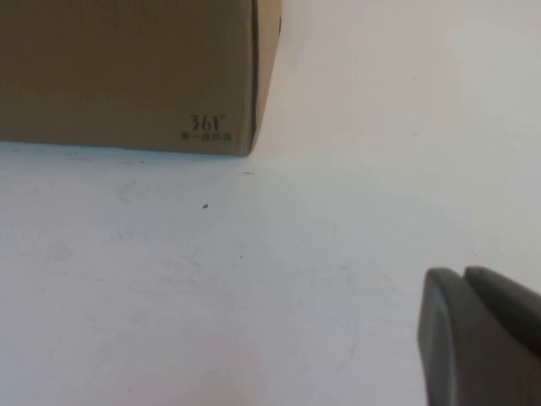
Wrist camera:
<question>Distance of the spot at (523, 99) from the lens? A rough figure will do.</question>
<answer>Maybe 47 cm.</answer>
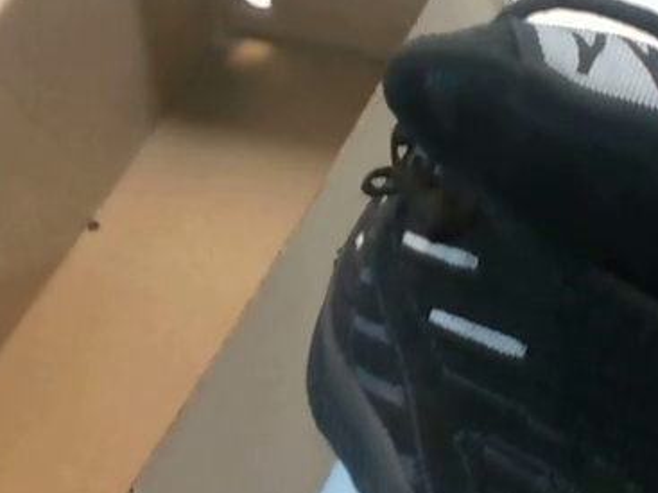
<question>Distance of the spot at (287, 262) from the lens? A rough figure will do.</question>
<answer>Maybe 40 cm.</answer>
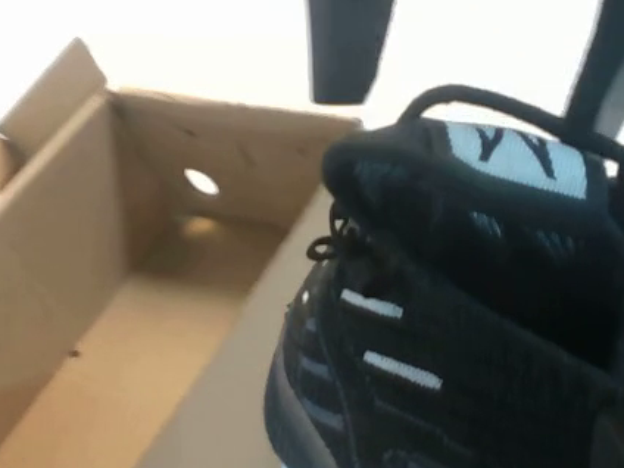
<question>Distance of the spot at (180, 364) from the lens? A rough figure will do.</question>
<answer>Maybe 63 cm.</answer>
